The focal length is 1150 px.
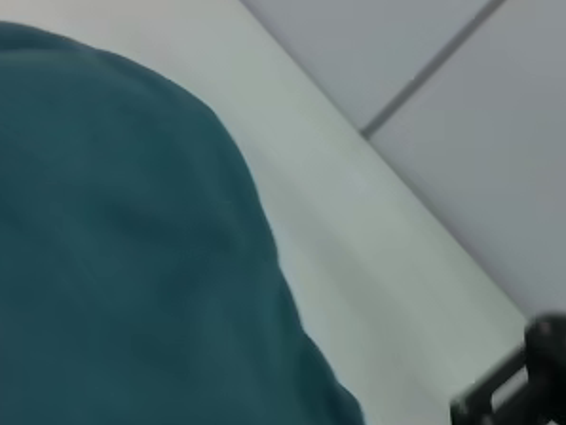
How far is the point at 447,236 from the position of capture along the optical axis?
0.811 metres

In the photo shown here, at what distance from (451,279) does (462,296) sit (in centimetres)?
1.5

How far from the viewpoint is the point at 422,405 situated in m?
0.574

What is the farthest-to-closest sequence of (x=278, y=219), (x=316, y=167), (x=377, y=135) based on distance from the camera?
(x=377, y=135) → (x=316, y=167) → (x=278, y=219)

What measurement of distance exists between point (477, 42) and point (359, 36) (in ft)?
0.275

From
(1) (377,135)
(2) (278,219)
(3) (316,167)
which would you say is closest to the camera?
(2) (278,219)

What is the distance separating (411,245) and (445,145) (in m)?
0.106

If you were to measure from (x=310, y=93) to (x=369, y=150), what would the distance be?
0.189 ft

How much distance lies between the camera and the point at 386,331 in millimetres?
610

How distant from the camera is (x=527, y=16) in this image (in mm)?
780

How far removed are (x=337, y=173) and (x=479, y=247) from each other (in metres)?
0.141

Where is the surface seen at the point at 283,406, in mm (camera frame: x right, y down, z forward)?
(0, 76, 444)

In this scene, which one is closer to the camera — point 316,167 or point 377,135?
point 316,167

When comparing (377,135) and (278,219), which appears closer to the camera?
(278,219)

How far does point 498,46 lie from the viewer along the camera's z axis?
790 millimetres

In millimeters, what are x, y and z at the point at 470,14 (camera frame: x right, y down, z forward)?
(126, -133, 795)

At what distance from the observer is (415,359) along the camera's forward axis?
610 mm

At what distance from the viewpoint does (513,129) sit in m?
0.794

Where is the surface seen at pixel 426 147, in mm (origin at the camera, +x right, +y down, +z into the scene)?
(101, -46, 820)

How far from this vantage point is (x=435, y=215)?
823 mm

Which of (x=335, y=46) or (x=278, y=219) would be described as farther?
(x=335, y=46)

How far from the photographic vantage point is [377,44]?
82.2cm

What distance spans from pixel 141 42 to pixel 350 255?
166 millimetres
